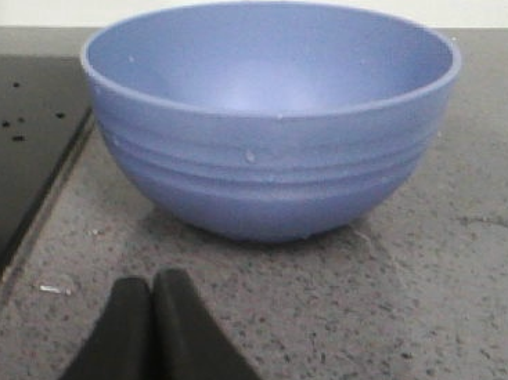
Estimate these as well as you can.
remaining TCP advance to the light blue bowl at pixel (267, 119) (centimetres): 10.1
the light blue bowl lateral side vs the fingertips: right
